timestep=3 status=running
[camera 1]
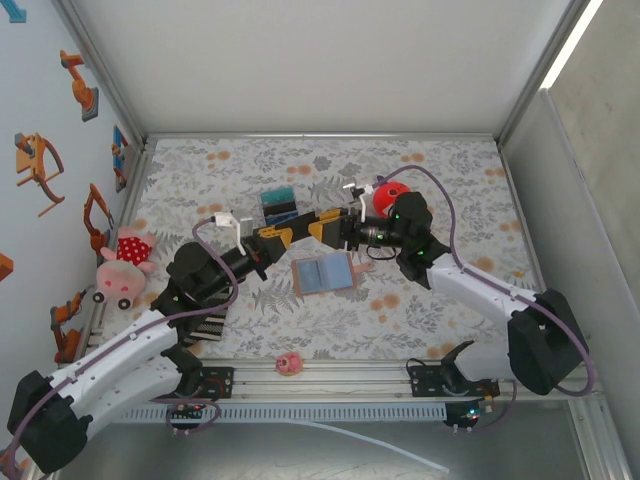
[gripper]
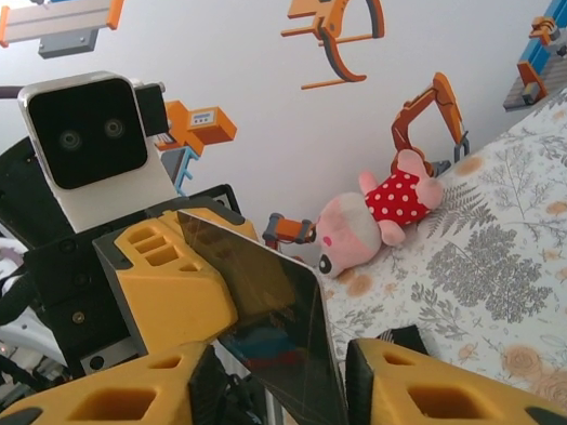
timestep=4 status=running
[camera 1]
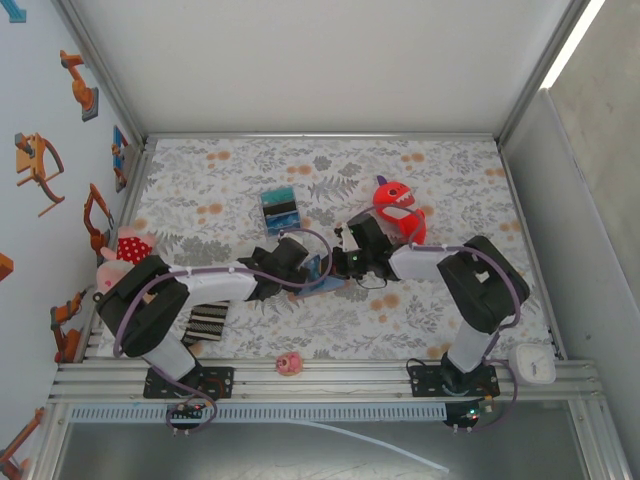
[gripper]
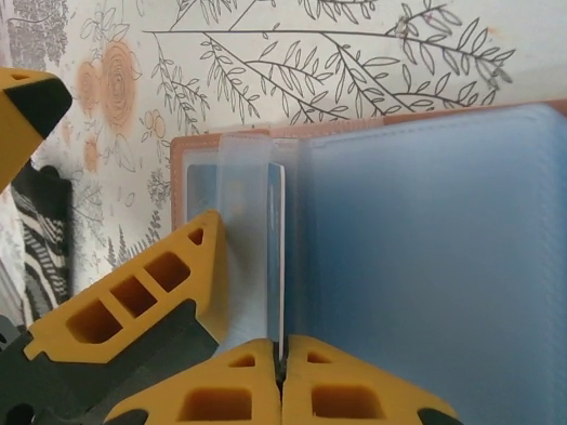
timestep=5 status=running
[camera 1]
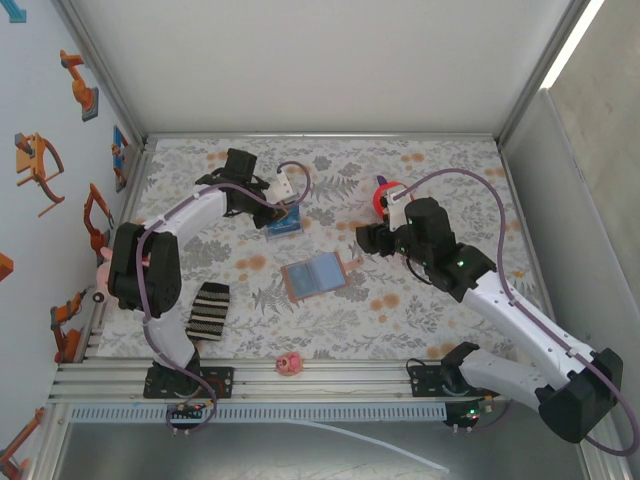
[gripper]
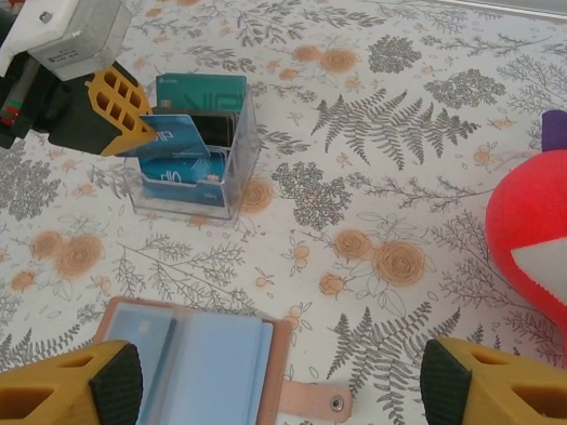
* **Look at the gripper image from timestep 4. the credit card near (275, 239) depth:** 0.119m
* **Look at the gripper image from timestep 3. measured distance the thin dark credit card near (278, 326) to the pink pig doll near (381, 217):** 0.510m
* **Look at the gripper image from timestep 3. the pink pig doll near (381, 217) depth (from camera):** 0.590m
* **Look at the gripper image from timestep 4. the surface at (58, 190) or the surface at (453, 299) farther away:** the surface at (58, 190)
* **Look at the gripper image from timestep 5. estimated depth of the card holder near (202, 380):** 0.311m
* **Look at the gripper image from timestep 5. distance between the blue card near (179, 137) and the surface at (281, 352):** 0.183m
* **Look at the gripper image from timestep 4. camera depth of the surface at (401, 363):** 0.095m
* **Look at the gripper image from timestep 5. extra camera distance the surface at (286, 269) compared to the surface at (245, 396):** 0.057m
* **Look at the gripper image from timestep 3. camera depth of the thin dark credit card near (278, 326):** 0.099m
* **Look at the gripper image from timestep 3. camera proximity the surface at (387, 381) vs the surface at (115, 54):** the surface at (387, 381)
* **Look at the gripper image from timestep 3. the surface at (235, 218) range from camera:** 0.171m
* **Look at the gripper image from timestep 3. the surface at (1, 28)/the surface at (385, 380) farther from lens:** the surface at (1, 28)
